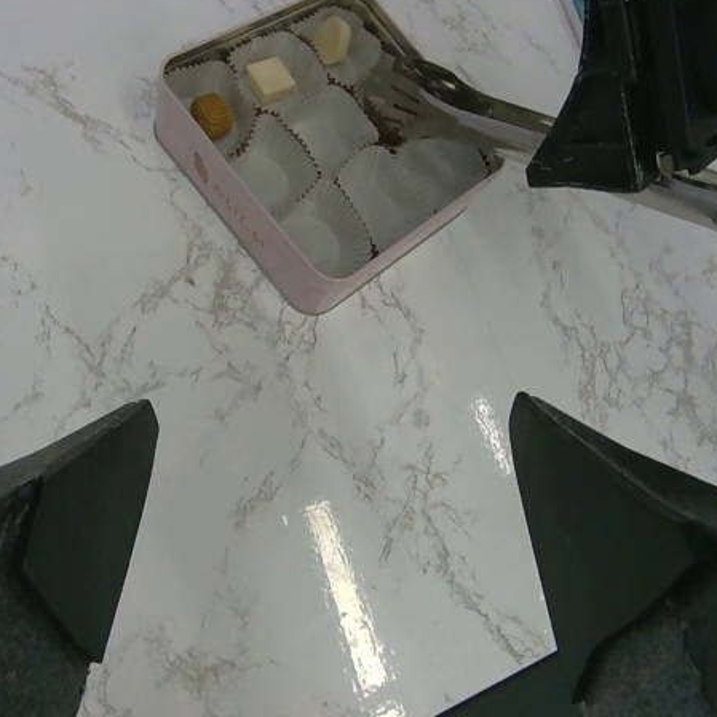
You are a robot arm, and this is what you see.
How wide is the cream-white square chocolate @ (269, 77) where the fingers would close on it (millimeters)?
Something like 31 mm.
